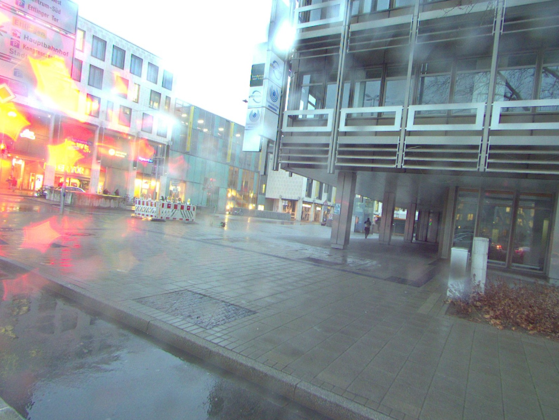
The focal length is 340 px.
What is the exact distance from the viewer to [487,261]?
6937 mm

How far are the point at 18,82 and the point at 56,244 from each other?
467 cm

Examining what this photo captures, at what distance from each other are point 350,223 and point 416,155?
3.72 meters

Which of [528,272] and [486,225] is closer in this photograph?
[528,272]

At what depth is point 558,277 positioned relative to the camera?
400 inches

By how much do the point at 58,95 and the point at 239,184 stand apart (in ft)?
205

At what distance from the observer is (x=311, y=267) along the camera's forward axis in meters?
8.95

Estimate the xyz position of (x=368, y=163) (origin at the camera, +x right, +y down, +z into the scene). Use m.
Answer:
(3.45, -1.72, 13.16)

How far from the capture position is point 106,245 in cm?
946

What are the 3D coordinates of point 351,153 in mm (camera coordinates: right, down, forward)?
(2886, -2132, 13529)

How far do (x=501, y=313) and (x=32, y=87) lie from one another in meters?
12.7

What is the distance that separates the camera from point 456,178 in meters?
12.1

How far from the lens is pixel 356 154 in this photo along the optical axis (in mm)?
13453

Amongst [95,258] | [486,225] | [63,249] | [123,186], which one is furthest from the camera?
[123,186]

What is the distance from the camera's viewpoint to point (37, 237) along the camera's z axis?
965 centimetres

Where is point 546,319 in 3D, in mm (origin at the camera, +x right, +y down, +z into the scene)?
(4393, 1725, 5388)

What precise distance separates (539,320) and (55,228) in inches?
509

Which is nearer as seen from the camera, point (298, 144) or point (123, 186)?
point (298, 144)

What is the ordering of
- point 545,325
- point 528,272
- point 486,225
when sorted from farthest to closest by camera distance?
point 486,225 > point 528,272 > point 545,325

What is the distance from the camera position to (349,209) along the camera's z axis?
14.0 meters

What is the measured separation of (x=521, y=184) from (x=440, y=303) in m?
9.53

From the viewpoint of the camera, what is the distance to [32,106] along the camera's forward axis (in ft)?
132

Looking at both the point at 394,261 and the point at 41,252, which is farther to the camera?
the point at 394,261
